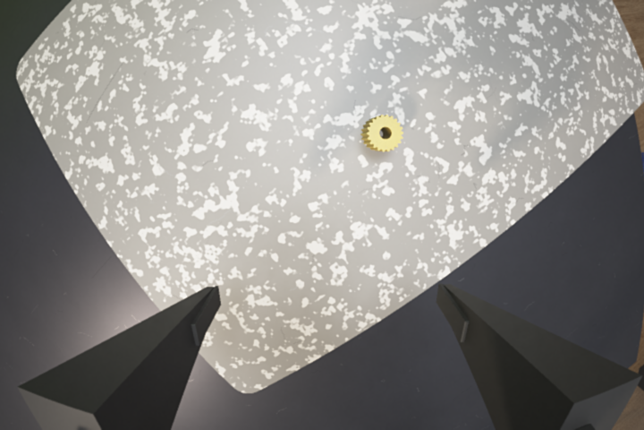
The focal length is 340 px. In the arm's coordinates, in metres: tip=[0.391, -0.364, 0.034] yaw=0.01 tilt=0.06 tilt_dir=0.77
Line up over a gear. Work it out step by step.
Gear: at (387, 133)
Spot straight below the gripper: (321, 247)
Offset right in the picture ≈ 0.037 m
Offset up in the picture ≈ 0.069 m
Picture right, in the arm's axes = (cos(yaw), sin(yaw)) = (cos(0.01), sin(0.01)) = (1.000, 0.010)
Picture up, in the arm's axes = (-sin(yaw), cos(yaw)) = (-0.010, 1.000)
Move = offset right · picture right + offset up · picture up = 0.037 · (1.000, 0.010) + 0.069 · (-0.010, 1.000) = (0.036, 0.069) m
Goal = tip + move = (0.391, -0.364) + (0.036, 0.069) = (0.427, -0.295) m
Length of the move = √(0.036² + 0.069²) = 0.078 m
Already lined up (within 0.02 m)? 0.078 ≥ 0.02, so no
